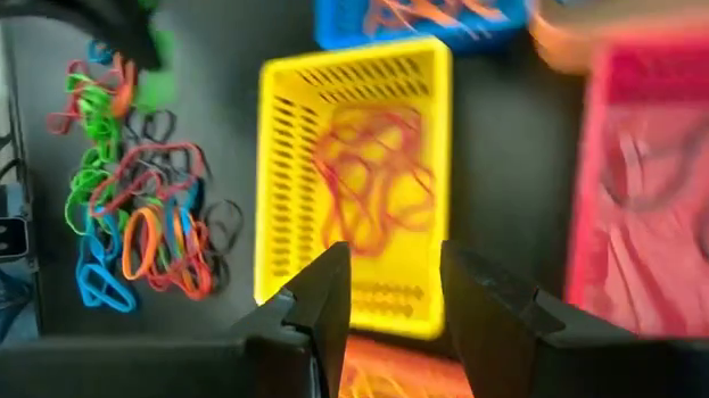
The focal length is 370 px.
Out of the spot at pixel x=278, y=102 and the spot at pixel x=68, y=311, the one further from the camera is the spot at pixel x=68, y=311.
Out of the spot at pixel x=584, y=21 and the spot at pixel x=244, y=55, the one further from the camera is the spot at pixel x=244, y=55.
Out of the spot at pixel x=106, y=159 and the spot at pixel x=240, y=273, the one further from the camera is the spot at pixel x=106, y=159.
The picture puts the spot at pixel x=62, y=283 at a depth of 393 mm.
